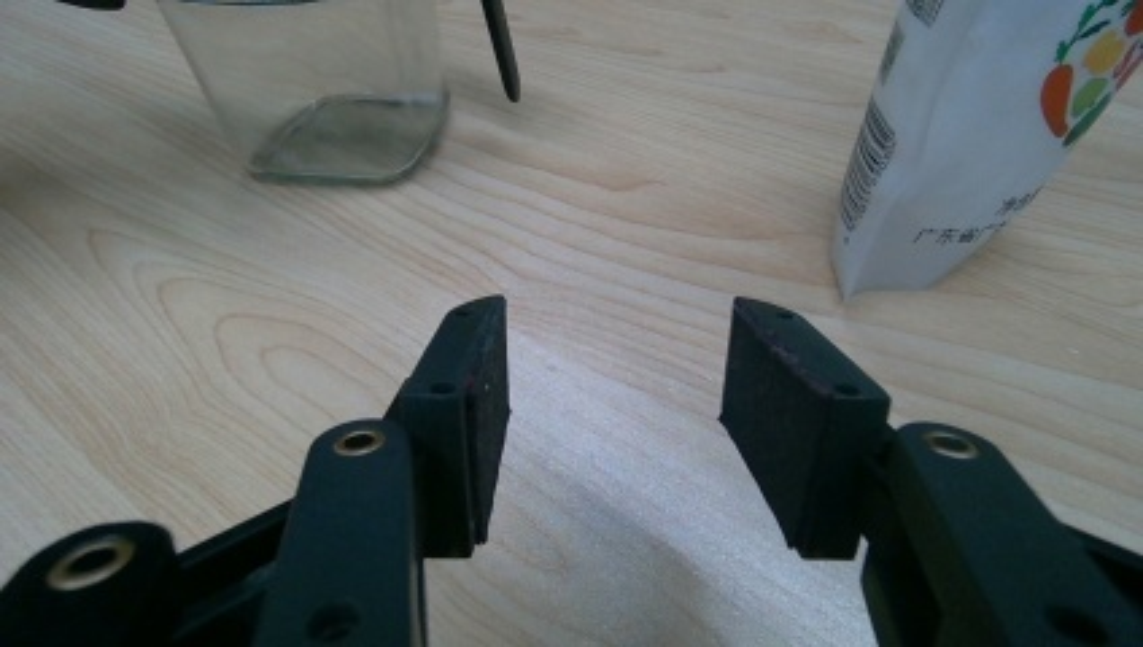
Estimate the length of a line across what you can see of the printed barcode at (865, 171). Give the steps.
Actual size ~ 3.0 cm
Opposite edges: (848, 226), (883, 119)
Size in pixels = sqrt((883 - 848)**2 + (226 - 119)**2) = 113 px
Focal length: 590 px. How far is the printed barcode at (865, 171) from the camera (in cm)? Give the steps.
Depth = focal length * actual size / size in pixels = 590 * 3.0 / 113 = 15.7 cm
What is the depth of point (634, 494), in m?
0.133
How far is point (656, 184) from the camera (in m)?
0.211
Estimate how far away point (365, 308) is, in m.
0.174
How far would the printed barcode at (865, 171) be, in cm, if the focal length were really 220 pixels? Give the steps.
Depth = focal length * actual size / size in pixels = 220 * 3.0 / 113 = 5.8 cm
